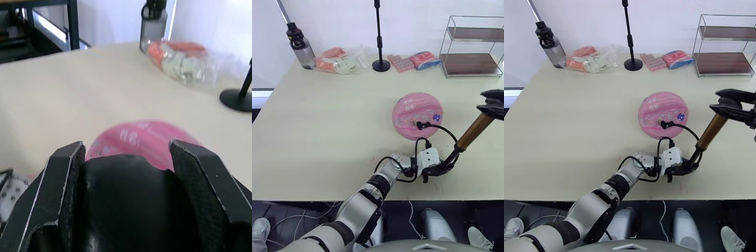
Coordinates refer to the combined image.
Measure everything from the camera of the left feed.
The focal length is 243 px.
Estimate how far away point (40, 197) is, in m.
0.062
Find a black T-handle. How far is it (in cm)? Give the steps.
Position in the image: (132, 218)
Edge pixels: (76, 219), (195, 219)
Apparent span = 195 - 76 = 119 px
Physical span ≈ 3.4 cm
Depth = focal length · physical span / apparent span = 243 · 3.4 / 119 = 6.9 cm
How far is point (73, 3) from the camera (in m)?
1.499
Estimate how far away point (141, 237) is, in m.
0.064
